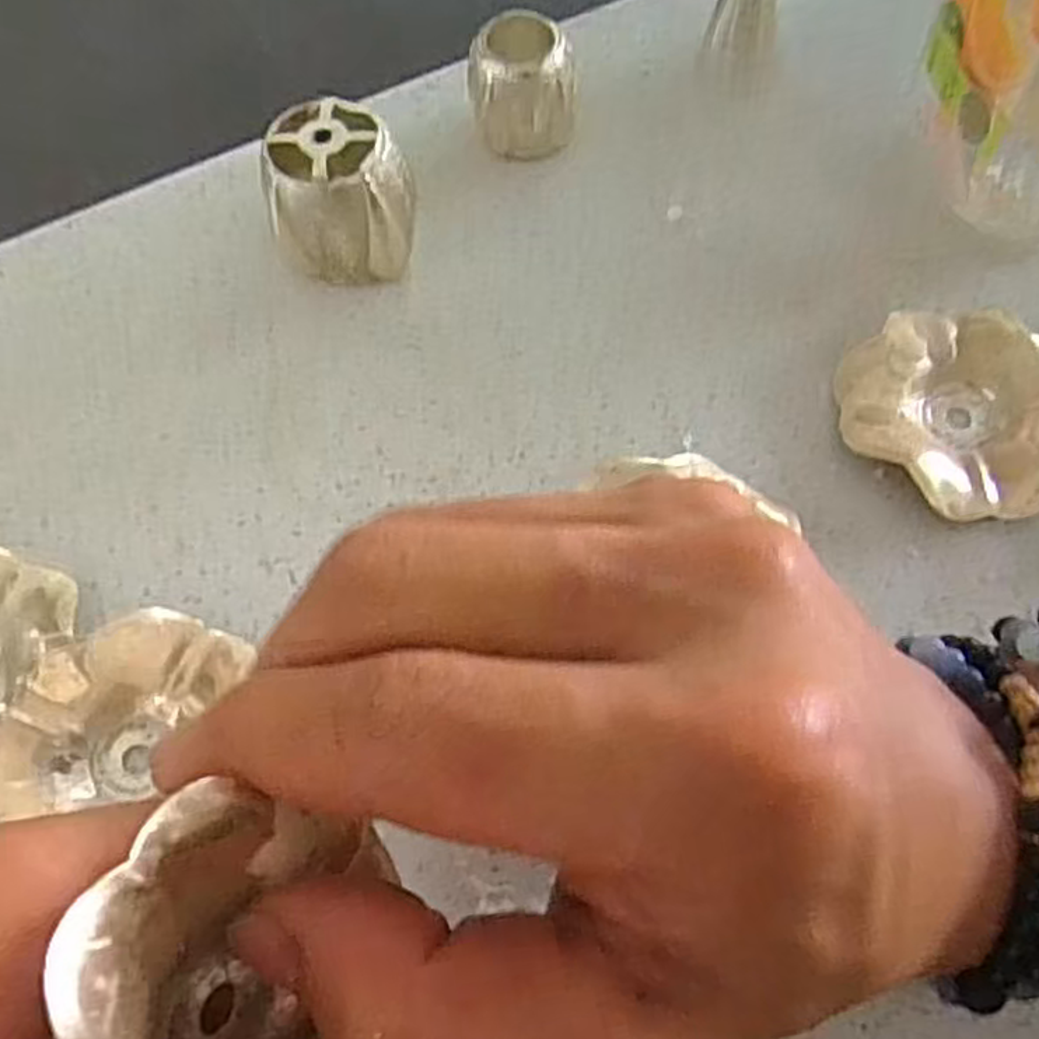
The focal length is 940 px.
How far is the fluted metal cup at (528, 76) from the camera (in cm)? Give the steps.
Edges: (521, 9), (521, 161)
Physical size ≈ 4.7 cm
Size in the image = 161 − 9 = 152 px
Distance from the camera = focal length × physical size ÷ size in the image = 940 × 4.7 ÷ 152 = 29.1 cm
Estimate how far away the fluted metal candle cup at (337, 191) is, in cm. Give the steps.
Edges: (337, 97), (337, 284)
Physical size ≈ 5.3 cm
Size in the image = 284 − 97 = 187 px
Distance from the camera = focal length × physical size ÷ size in the image = 940 × 5.3 ÷ 187 = 26.6 cm
